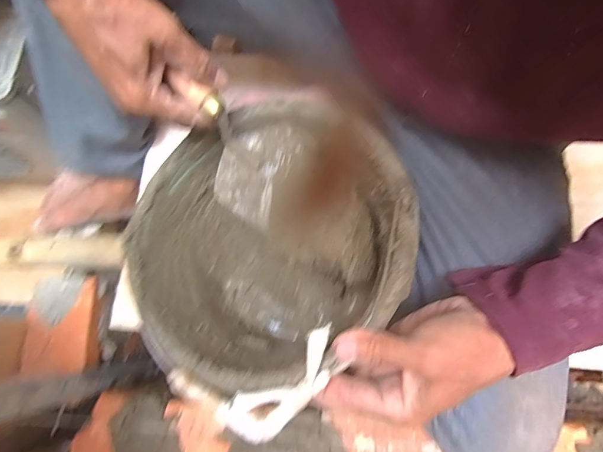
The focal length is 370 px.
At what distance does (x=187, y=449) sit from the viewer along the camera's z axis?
0.525 metres

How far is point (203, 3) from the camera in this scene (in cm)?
35.5

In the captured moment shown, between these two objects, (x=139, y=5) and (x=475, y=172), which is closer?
(x=139, y=5)

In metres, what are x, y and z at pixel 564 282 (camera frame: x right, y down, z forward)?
(0.180, 0.039, 0.252)

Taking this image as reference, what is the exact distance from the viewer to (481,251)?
34.5 centimetres

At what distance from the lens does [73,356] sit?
55.4 centimetres

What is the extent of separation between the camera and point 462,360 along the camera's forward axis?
8.85 inches

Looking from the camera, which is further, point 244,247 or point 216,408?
point 244,247

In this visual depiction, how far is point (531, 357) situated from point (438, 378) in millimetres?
60

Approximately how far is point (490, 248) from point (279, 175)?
0.208m

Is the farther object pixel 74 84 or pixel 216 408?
pixel 74 84

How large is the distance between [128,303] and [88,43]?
325mm

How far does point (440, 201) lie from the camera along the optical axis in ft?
1.201

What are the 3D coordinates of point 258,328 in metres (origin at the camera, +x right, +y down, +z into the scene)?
(-0.049, 0.116, 0.416)

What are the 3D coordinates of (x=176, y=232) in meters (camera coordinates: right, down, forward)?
(-0.126, 0.007, 0.369)

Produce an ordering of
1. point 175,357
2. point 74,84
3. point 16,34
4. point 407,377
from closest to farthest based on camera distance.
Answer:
point 407,377 → point 175,357 → point 74,84 → point 16,34

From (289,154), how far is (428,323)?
0.190 m

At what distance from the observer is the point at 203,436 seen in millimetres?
529

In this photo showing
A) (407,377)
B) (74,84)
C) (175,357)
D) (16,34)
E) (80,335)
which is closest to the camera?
(407,377)

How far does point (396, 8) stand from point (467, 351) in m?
0.230

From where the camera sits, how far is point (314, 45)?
1.203 ft

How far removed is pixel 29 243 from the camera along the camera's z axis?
575 millimetres

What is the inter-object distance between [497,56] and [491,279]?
0.163 meters
